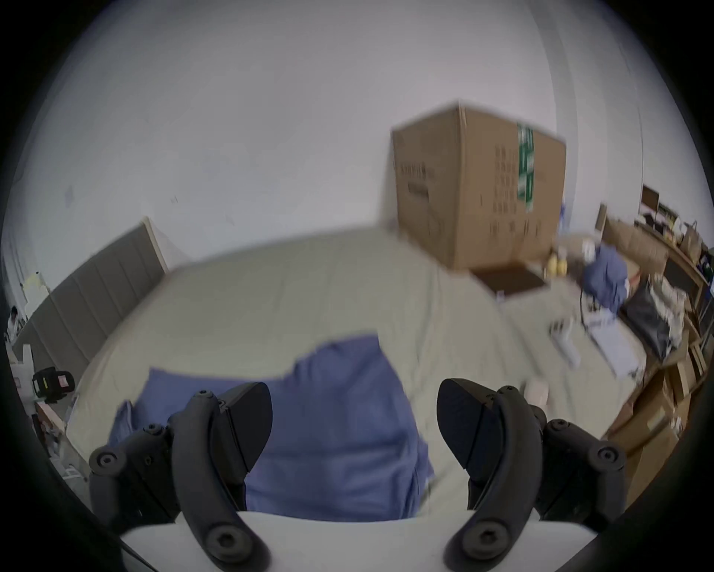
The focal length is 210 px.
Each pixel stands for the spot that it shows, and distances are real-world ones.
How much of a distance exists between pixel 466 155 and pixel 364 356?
56.0 cm

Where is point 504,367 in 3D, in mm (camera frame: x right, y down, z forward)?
(291, 160, 333)

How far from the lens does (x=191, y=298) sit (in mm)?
667

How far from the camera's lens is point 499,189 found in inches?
19.51

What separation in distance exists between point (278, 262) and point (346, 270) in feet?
1.031

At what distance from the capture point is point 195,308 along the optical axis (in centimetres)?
60.4

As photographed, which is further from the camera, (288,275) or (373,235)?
(373,235)

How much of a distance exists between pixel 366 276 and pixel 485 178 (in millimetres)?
470

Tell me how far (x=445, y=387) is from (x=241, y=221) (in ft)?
3.913

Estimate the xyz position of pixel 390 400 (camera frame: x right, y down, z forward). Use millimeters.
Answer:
(56, 192, 321)

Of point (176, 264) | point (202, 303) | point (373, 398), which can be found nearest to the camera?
point (373, 398)

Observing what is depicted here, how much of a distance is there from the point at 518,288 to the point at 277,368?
2.285 feet

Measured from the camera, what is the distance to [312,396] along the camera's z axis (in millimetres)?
340

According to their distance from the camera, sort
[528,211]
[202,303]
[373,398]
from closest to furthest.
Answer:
[373,398]
[528,211]
[202,303]

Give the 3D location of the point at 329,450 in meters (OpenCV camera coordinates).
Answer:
(-0.042, 0.247, 0.255)

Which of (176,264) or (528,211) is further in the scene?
(176,264)

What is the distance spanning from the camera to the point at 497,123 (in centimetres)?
38.7

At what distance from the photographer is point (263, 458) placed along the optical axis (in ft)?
0.781

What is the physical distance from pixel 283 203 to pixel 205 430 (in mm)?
1114

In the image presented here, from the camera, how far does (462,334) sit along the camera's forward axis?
1.388 feet

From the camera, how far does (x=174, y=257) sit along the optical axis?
1002mm

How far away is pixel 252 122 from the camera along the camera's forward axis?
742 mm

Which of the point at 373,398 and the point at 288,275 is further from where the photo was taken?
the point at 288,275
